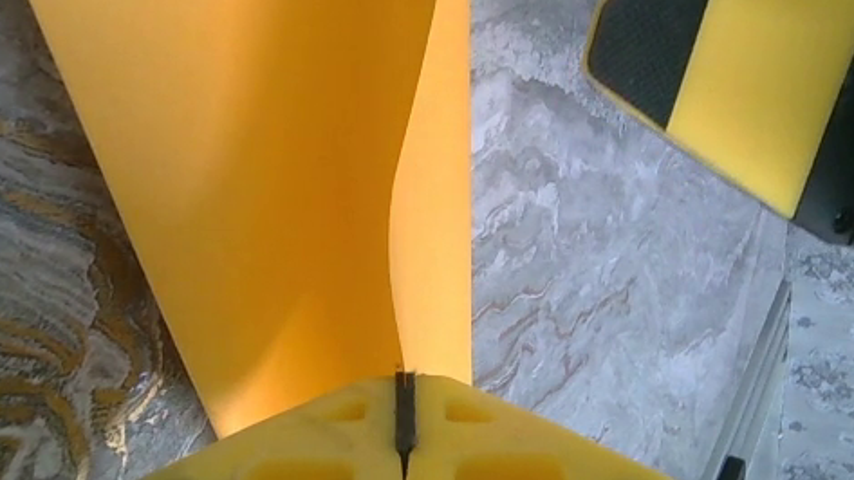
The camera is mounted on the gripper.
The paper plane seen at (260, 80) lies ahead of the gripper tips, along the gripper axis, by 0.9 inches.
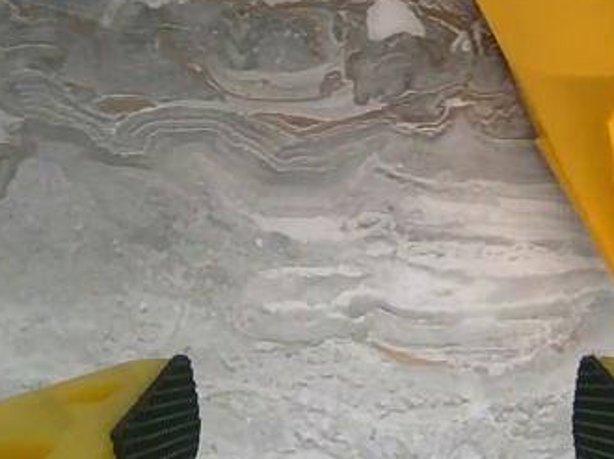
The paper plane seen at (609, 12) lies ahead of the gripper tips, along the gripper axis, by 6.7 inches.
